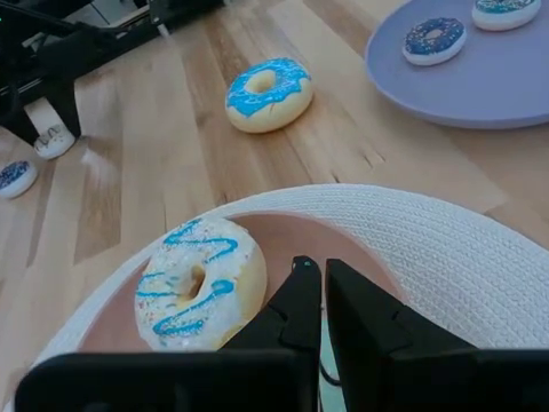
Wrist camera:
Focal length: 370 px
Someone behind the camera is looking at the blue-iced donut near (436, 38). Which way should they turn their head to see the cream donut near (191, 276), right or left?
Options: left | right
left
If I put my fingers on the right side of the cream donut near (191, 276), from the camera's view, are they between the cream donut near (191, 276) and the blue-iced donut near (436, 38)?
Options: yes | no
yes
